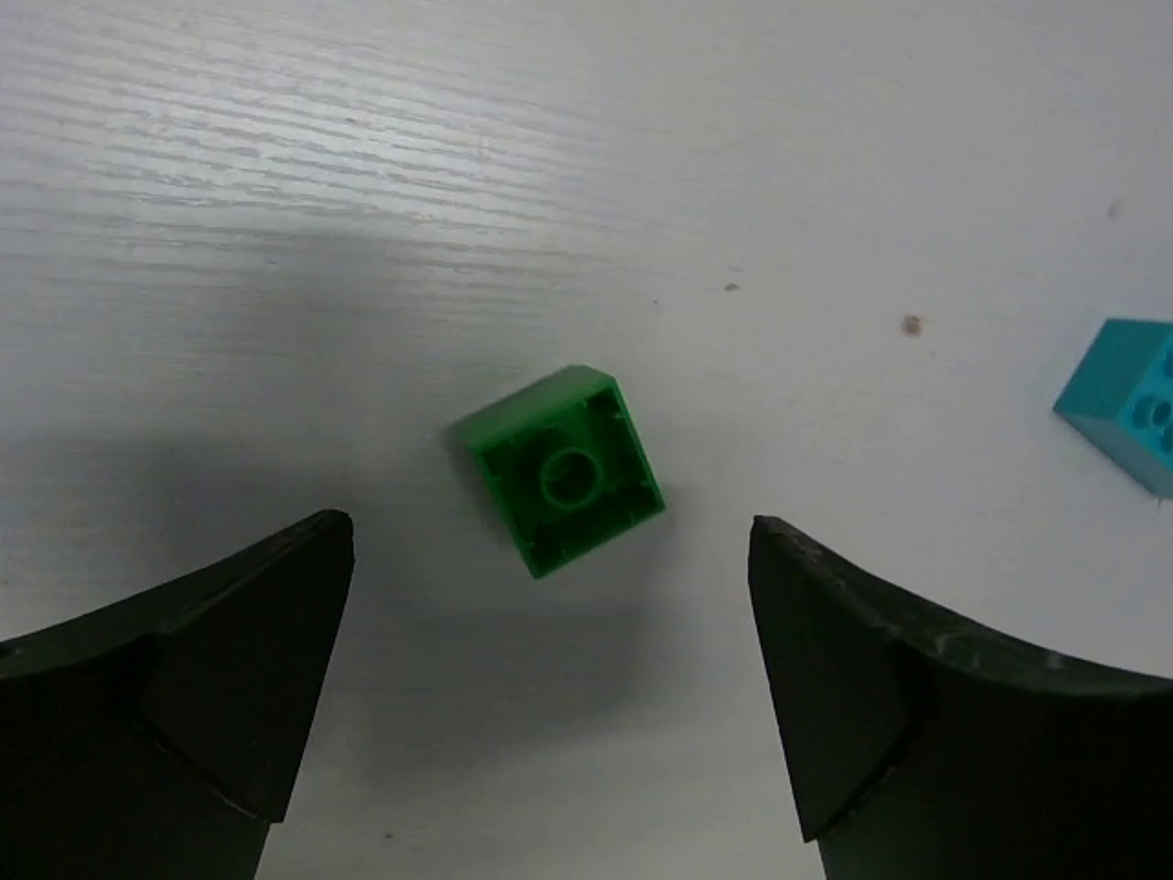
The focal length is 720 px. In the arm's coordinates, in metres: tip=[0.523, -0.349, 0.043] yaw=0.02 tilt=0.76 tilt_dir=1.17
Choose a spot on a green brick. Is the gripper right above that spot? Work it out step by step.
Green brick: pixel (565, 472)
Going straight down, the gripper lands at: (545, 526)
Gap right in the picture ≈ 0.004 m
Gap up in the picture ≈ 0.011 m
Picture right, in the arm's axes = (cos(yaw), sin(yaw)) = (cos(0.02), sin(0.02)) = (1.000, 0.020)
Picture up, in the arm's axes = (-sin(yaw), cos(yaw)) = (-0.020, 1.000)
Move = gap right · picture right + gap up · picture up = 0.004 · (1.000, 0.020) + 0.011 · (-0.020, 1.000) = (0.004, 0.011) m
New position = tip + move = (0.523, -0.349) + (0.004, 0.011) = (0.527, -0.338) m
Distance to move = √(0.004² + 0.011²) = 0.012 m
Lined up (within 0.02 m)? 0.012 < 0.02, so yes
